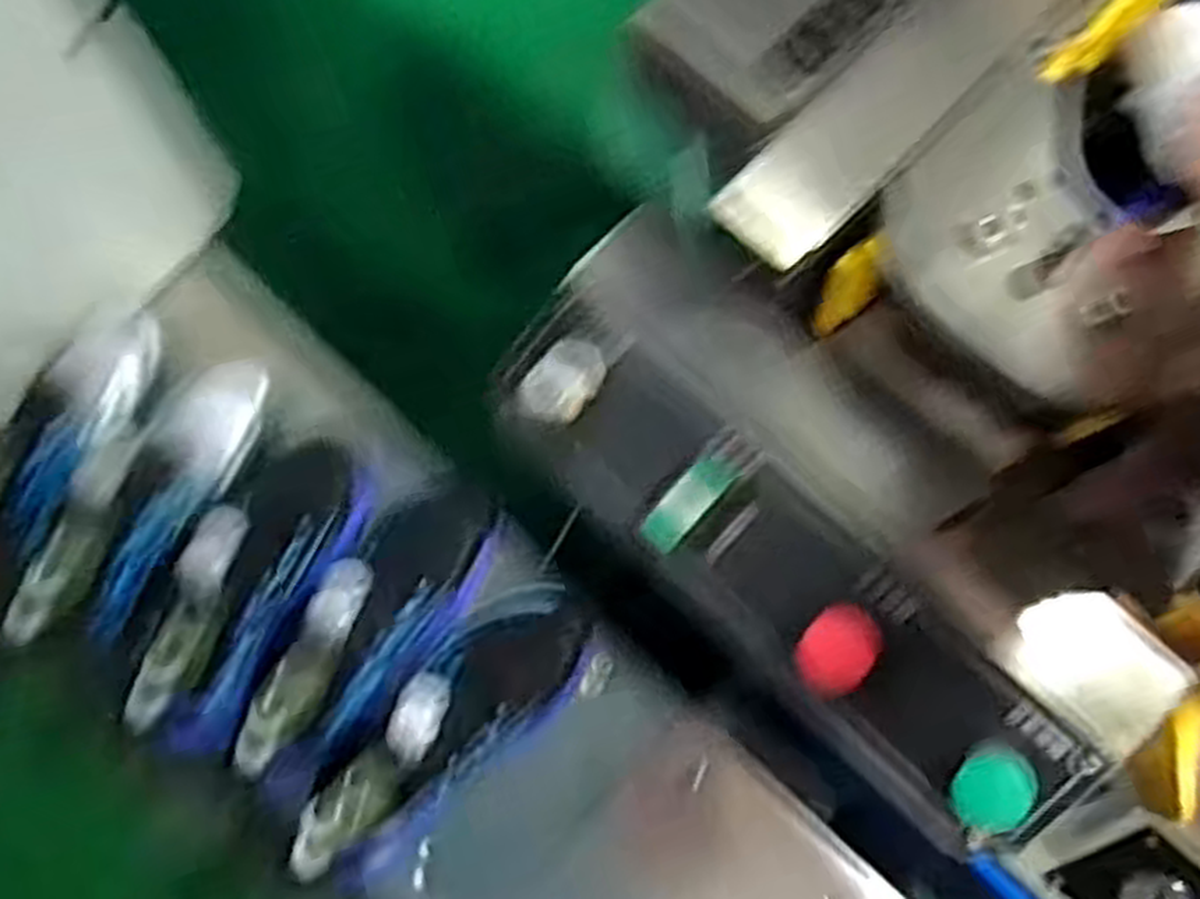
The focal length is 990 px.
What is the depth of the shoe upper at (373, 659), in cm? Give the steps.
Opposite edges: (478, 496), (264, 789)
Actual span ≈ 24.4 cm
Apparent span = √((478 − 264)² + (789 − 496)²) = 363 px
Depth = focal length × actual span ÷ apparent span = 990 × 24.4 ÷ 363 = 66.5 cm
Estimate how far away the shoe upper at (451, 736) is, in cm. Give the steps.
Opposite edges: (568, 591), (302, 881)
Actual span ≈ 26.4 cm
Apparent span = √((568 − 302)² + (881 − 591)²) = 394 px
Depth = focal length × actual span ÷ apparent span = 990 × 26.4 ÷ 394 = 66.3 cm
